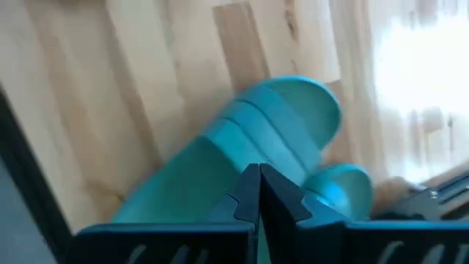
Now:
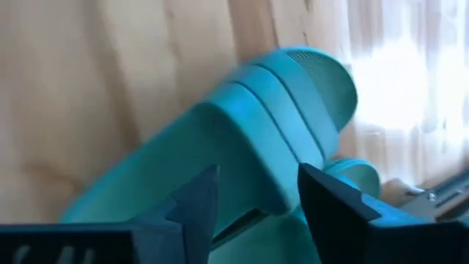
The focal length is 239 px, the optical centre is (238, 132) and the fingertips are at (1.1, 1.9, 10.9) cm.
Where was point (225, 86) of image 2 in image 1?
[217, 122]
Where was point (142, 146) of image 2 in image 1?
[162, 168]
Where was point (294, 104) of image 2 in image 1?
[276, 130]
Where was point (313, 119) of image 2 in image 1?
[293, 140]
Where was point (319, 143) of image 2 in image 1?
[300, 159]
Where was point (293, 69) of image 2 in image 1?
[274, 100]
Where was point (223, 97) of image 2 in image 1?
[215, 132]
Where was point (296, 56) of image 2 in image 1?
[279, 86]
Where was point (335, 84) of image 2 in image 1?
[317, 106]
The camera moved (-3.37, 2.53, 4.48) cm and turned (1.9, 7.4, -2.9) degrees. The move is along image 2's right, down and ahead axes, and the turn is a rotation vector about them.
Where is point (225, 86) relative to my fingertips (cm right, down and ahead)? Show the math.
Same point in image 1: (217, 122)
Lens distortion: small
With the camera's turn undone = (217, 122) rotated by (-1.9, -7.4, 2.9) degrees = (186, 128)
Parallax in y = 128 - 86 = 42 px
Pixels from centre = 128 - 132 = -4 px
Depth = (focal length * move down - pixels from centre * move ahead) / parallax = (239 * 2.53 - (-4) * 4.48) / 42 = (604.67 - (-17.92)) / 42 = 622.59 / 42 = 14.8 cm
Right of the camera = (x - centre x) * depth / focal length = (225 - 238) * 14.8 / 239 = -0.8 cm
Down from the camera = (y - centre y) * depth / focal length = (86 - 132) * 14.8 / 239 = -2.8 cm
Offset = (right, down, depth) - fingertips = (-0.8, -2.8, 14.8) - (1.1, 1.9, 10.9) = (-1.9, -4.7, 3.9) cm
Is that point where the fingertips would close? no
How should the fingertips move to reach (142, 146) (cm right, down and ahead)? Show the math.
Same point in image 1: (162, 168)
Lens distortion: small
With the camera's turn undone = (162, 168) rotated by (-1.9, -7.4, 2.9) degrees = (124, 173)
Parallax in y = 173 - 146 = 27 px
Pixels from centre = 173 - 132 = 41 px
Depth = (focal length * move down - pixels from centre * move ahead) / parallax = (239 * 2.53 - 41 * 4.48) / 27 = (604.67 - 183.68) / 27 = 420.99 / 27 = 15.6 cm
Right of the camera = (x - centre x) * depth / focal length = (142 - 238) * 15.6 / 239 = -6.3 cm
Down from the camera = (y - centre y) * depth / focal length = (146 - 132) * 15.6 / 239 = 0.9 cm
Offset = (right, down, depth) - fingertips = (-6.3, 0.9, 15.6) - (1.1, 1.9, 10.9) = (-7.4, -1.0, 4.7) cm
Is that point where the fingertips would close? no
